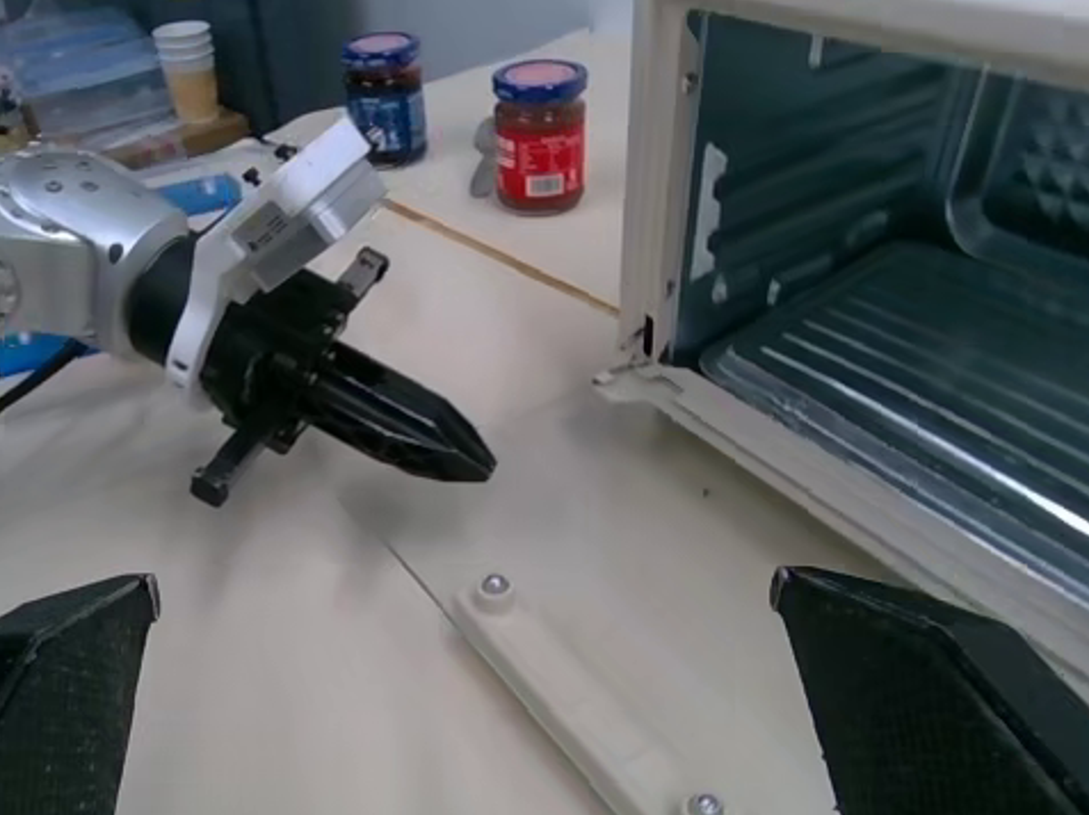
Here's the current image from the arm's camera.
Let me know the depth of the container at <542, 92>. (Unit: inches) ~20.7 inches
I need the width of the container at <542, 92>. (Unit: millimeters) ~53 millimeters
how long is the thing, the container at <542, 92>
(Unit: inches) ~3.6 inches
